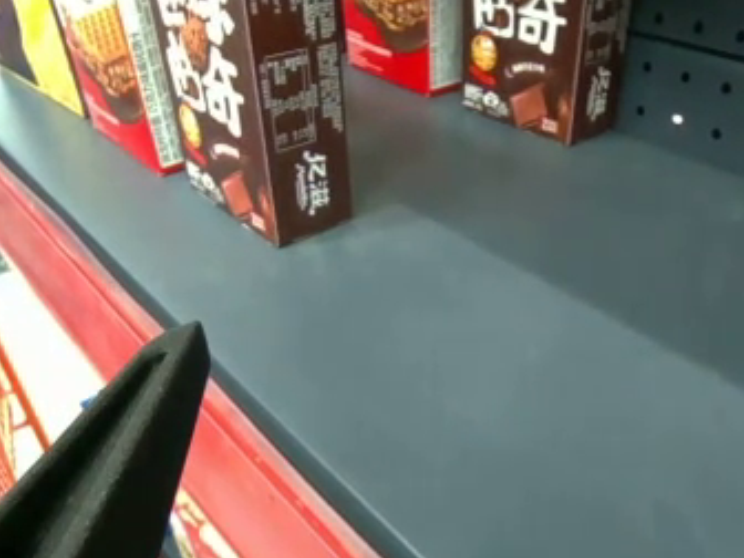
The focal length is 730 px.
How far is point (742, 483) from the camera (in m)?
0.251
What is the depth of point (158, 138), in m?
0.446
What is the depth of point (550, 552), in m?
0.236
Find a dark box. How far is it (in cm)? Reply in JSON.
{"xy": [548, 18], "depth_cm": 46.7}
